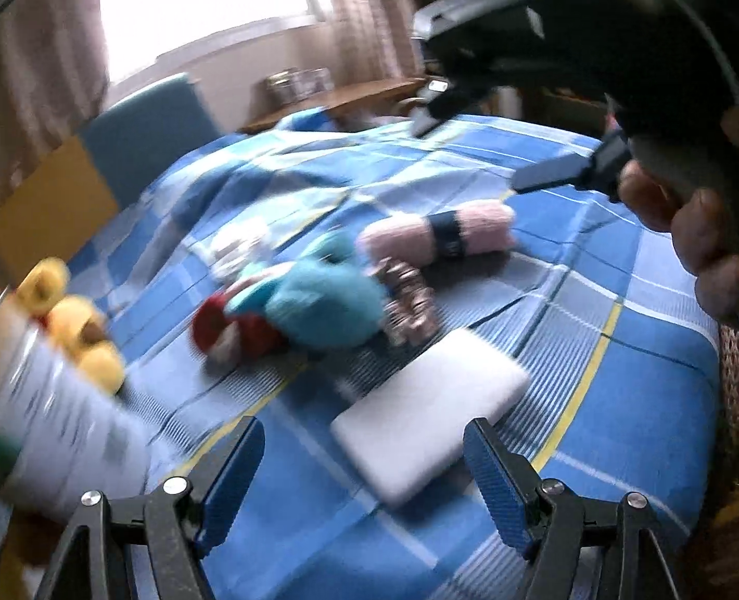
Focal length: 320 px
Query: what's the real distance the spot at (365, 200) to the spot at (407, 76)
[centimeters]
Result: 138.8 cm
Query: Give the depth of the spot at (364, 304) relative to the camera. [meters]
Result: 0.174 m
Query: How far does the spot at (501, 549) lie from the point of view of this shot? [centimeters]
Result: 10.0 cm
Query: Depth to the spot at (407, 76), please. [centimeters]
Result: 129.2 cm
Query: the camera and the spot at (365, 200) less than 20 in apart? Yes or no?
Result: yes
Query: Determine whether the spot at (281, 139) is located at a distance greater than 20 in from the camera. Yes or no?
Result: yes
